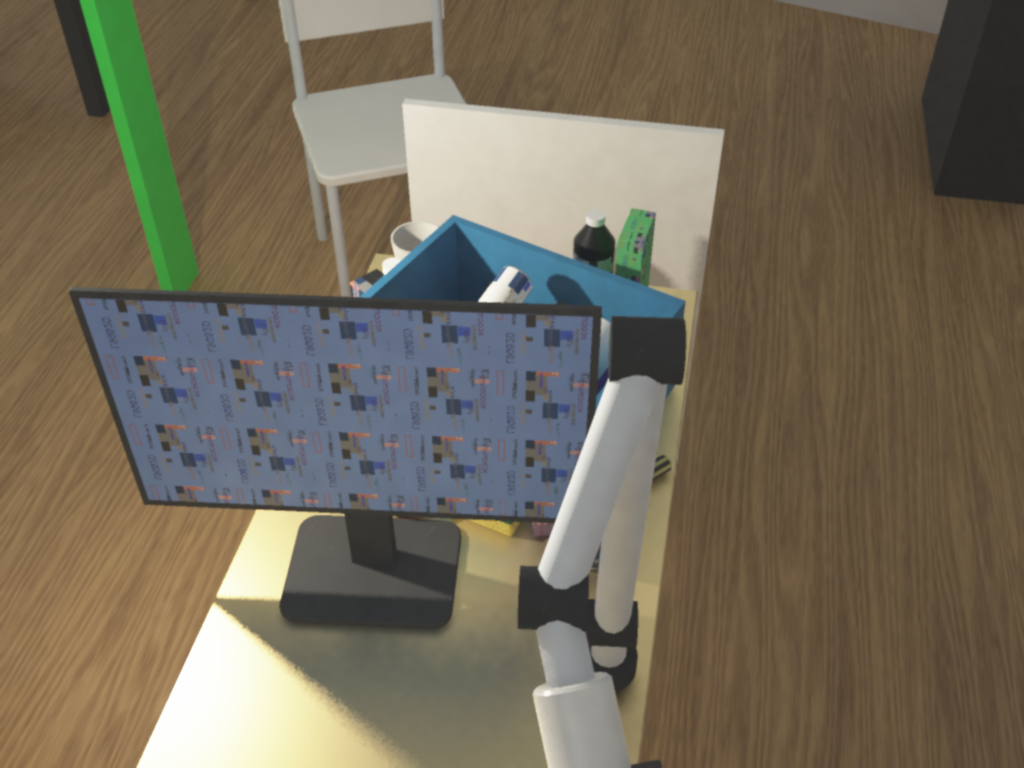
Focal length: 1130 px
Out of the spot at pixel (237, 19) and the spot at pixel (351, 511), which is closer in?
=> spot at pixel (351, 511)
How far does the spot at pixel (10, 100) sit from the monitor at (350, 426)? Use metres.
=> 3.23
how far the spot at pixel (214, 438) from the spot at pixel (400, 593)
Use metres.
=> 0.31
